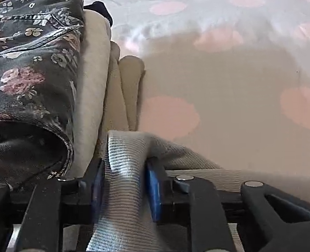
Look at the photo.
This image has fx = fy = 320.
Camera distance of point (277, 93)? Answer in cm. 31.5 cm
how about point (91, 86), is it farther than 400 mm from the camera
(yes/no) no
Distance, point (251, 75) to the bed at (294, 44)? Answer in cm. 10.2 cm
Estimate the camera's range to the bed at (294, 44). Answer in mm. 392 mm
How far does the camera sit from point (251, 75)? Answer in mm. 350 mm
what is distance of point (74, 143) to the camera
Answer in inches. 7.2 in
